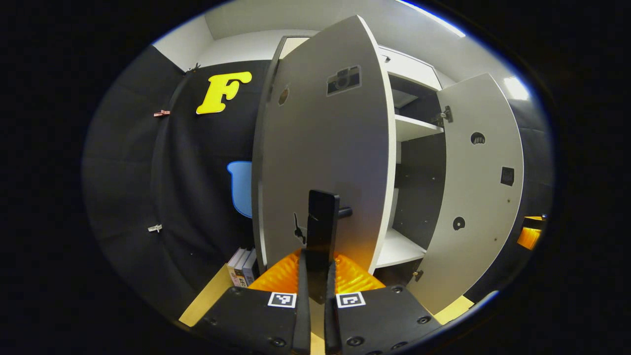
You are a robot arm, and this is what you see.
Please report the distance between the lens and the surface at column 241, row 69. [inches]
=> 7.0 in
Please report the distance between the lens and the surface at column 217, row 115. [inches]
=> 7.2 in
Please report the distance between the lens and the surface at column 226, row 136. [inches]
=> 7.4 in
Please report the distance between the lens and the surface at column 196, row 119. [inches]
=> 7.1 in
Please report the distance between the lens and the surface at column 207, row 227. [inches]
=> 7.6 in
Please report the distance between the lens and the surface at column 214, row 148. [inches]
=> 7.4 in
